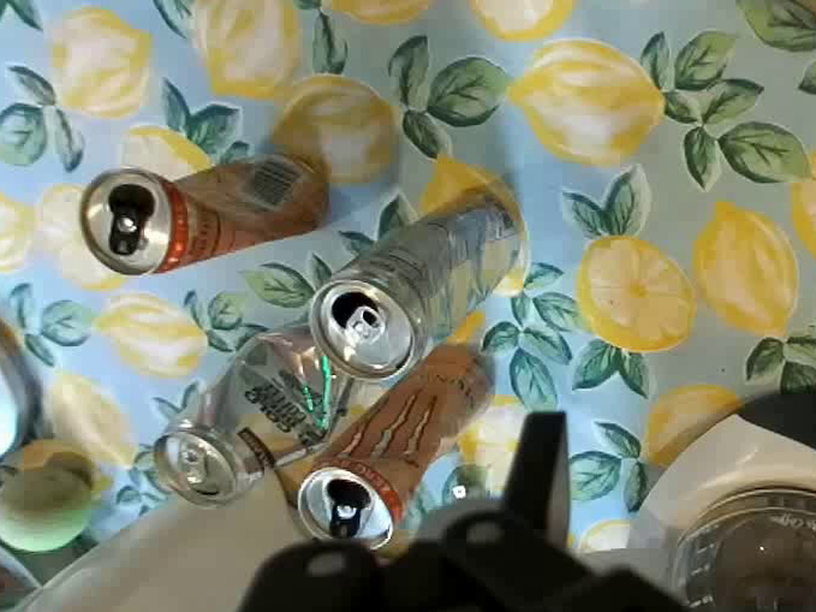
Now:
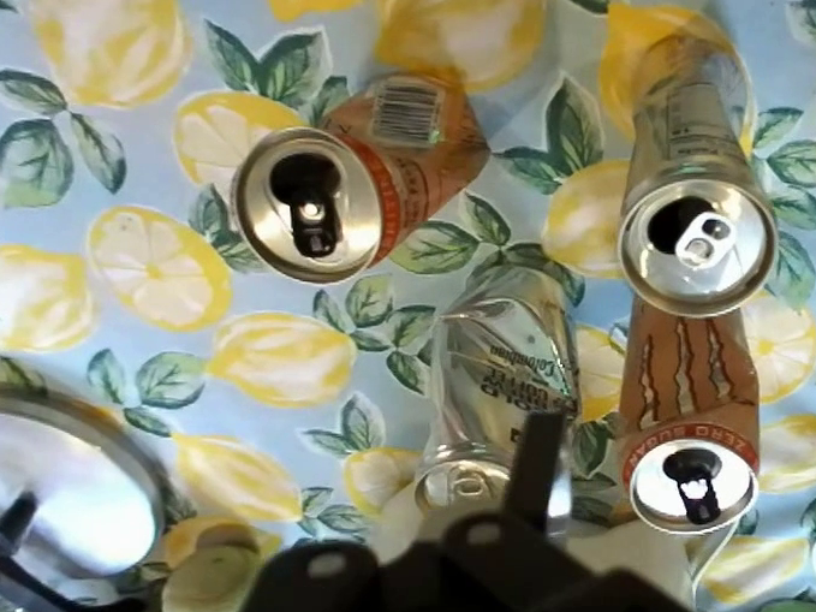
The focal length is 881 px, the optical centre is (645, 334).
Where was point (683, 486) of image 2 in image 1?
[338, 506]
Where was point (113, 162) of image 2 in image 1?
[74, 151]
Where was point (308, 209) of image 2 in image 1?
[125, 222]
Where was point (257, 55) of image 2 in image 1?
[192, 111]
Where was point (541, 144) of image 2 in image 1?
[373, 235]
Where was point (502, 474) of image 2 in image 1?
[217, 456]
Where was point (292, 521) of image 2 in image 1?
[124, 468]
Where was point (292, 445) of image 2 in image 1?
[140, 405]
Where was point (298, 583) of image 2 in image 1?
on the gripper
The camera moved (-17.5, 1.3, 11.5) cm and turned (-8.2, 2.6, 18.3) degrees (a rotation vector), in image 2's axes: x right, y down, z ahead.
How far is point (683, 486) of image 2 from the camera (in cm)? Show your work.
Match in image 1: (338, 506)
Lens distortion: small
Without the rotation = (338, 506) rotated by (8.2, -2.6, -18.3) degrees = (351, 474)
Parallax in x = 351 - 683 = -332 px
Pixels from centre = 351 - 645 = -294 px
Depth = (focal length * move right - pixels from centre * move ahead) / parallax = (881 * (-17.5) - (-294) * 11.5) / (-332) = (-15417.5 - (-3381)) / (-332) = -12036.5 / (-332) = 36.3 cm
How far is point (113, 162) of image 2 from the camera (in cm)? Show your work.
Match in image 1: (74, 151)
Lens distortion: small
Without the rotation = (74, 151) rotated by (8.2, -2.6, -18.3) degrees = (-51, 219)
Parallax in x = -51 - 113 = -164 px
Pixels from centre = -51 - 645 = -696 px
Depth = (focal length * move right - pixels from centre * move ahead) / parallax = (881 * (-17.5) - (-696) * 11.5) / (-164) = (-15417.5 - (-8004)) / (-164) = -7413.5 / (-164) = 45.2 cm
